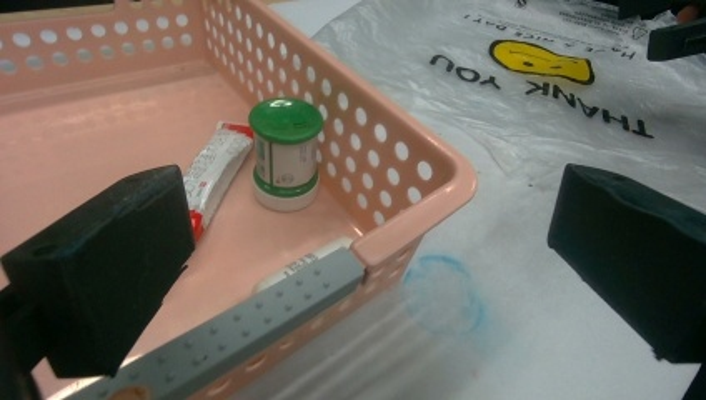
A string stretched from the pink basket at <125, 75> to the green-lidded jar at <285, 120> would measure 185 millimeters.
The width across the green-lidded jar works out to 31 millimeters.
The span of the green-lidded jar along its longest direction is 64 millimeters.
